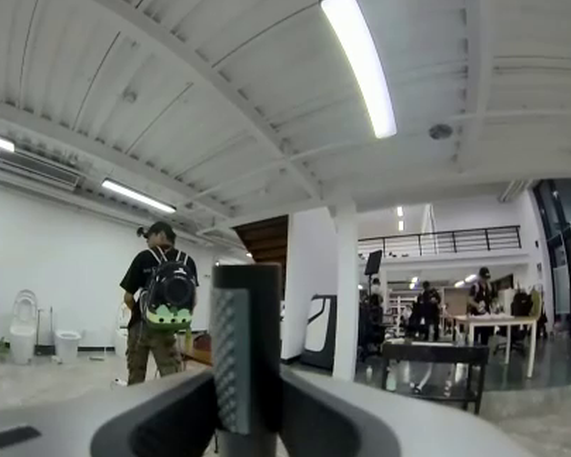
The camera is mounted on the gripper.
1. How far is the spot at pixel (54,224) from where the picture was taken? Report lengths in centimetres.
232.3 centimetres.
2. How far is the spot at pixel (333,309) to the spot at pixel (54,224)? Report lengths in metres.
4.704 metres.
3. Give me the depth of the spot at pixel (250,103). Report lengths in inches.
73.0 inches.
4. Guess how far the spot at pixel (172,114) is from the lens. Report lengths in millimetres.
1882 millimetres.
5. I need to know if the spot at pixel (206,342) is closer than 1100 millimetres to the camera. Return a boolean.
False
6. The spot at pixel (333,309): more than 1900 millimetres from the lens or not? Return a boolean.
True
